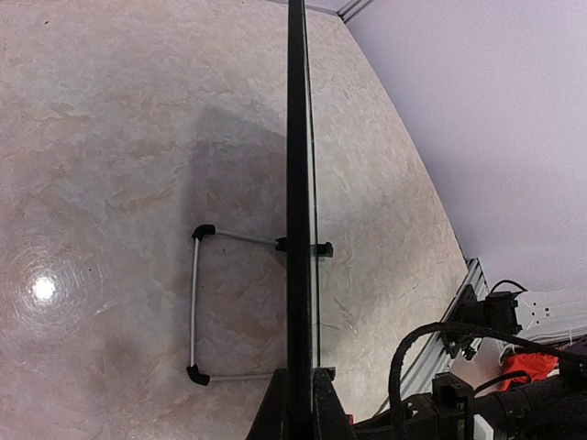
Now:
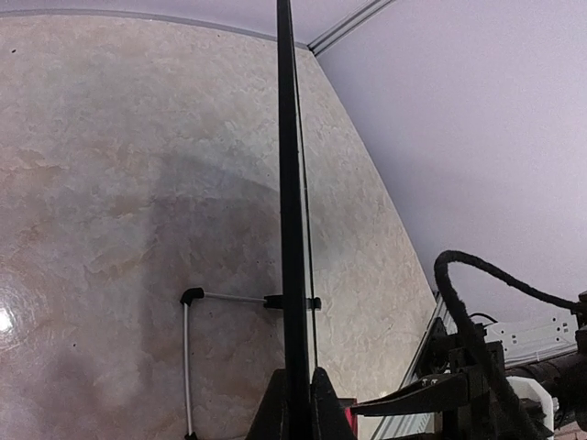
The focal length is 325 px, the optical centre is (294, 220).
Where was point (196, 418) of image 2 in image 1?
[201, 350]
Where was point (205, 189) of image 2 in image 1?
[225, 137]
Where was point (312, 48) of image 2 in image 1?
[341, 14]
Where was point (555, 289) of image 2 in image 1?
out of view
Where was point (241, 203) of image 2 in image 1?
[261, 152]
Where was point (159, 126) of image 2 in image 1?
[182, 81]
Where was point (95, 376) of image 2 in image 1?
[107, 299]
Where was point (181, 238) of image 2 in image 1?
[199, 179]
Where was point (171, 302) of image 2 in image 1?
[185, 237]
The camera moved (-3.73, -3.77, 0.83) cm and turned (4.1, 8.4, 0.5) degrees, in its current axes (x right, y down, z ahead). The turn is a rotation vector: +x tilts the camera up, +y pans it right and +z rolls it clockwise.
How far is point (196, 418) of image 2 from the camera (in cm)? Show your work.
Match in image 1: (201, 350)
Lens distortion: too large to triangulate
Estimated depth ~ 25.1 cm
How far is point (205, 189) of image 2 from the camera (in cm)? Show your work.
Match in image 1: (225, 137)
Lens distortion: small
With the camera's turn undone = (225, 137) rotated by (-4.1, -8.4, -0.5) degrees = (174, 159)
Shift in x = 174 - 205 = -31 px
Pixels from centre = 174 - 294 = -120 px
Depth = (focal length * move right - pixels from centre * move ahead) / shift = (325 * (-3.73) - (-120) * 0.83) / (-31) = (-1212.25 - (-99.6)) / (-31) = -1112.65 / (-31) = 35.9 cm
